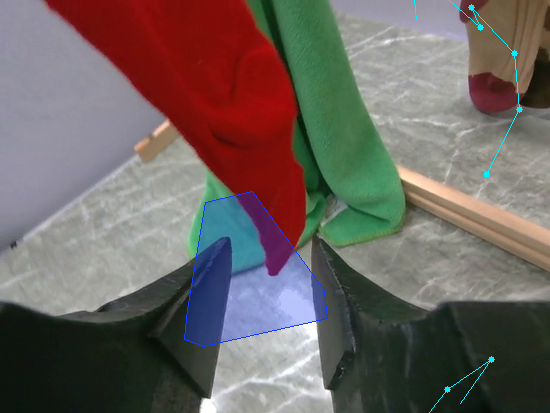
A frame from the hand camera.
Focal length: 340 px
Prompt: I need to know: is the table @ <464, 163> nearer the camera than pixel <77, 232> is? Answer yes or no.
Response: yes

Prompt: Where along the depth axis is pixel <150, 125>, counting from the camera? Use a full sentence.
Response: The estimated depth of pixel <150, 125> from the camera is 20.3 inches.

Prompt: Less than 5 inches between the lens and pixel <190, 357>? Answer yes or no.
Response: yes

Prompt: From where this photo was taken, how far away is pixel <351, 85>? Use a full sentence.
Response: In this image, the depth of pixel <351, 85> is roughly 9.8 inches.

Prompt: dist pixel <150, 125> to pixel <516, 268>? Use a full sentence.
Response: The direct distance between pixel <150, 125> and pixel <516, 268> works out to 19.5 inches.

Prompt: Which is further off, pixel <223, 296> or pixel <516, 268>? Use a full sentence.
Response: Of pixel <223, 296> and pixel <516, 268>, the one sitting further away is pixel <516, 268>.

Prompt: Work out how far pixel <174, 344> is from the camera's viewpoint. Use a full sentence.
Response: From the viewpoint of this photo, pixel <174, 344> is 2.8 inches away.

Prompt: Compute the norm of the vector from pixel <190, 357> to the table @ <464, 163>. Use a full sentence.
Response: From pixel <190, 357> to the table @ <464, 163> it is 13.7 inches.

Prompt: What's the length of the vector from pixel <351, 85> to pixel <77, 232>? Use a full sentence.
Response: As the crow flies, pixel <351, 85> to pixel <77, 232> is 14.7 inches.

